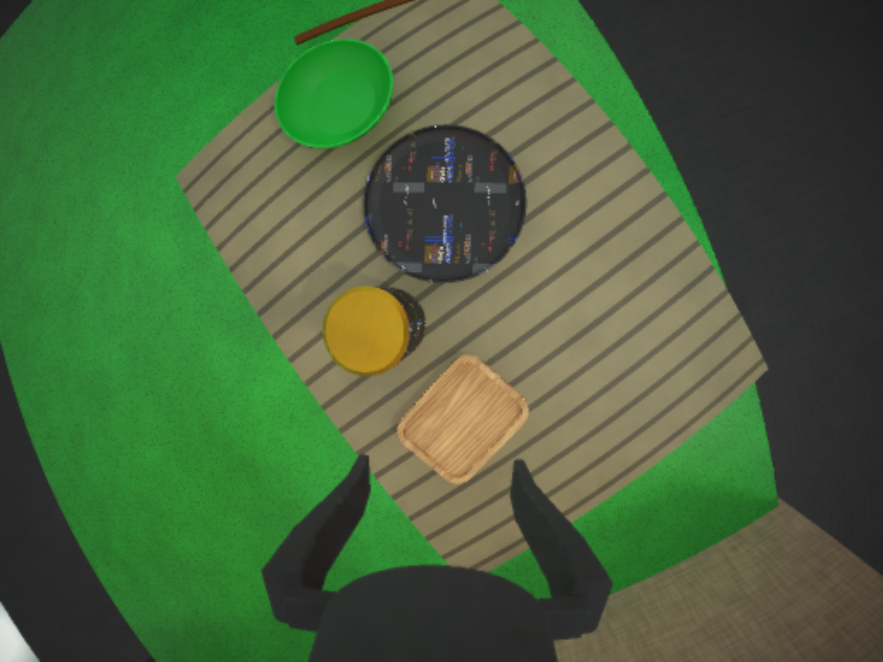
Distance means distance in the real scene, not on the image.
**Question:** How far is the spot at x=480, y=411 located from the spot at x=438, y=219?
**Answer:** around 20.2 centimetres

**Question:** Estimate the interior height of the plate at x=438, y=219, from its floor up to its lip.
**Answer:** around 1.0 centimetres

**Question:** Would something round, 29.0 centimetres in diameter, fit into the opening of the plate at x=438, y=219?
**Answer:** no

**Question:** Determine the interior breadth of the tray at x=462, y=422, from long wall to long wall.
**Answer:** around 8.4 centimetres

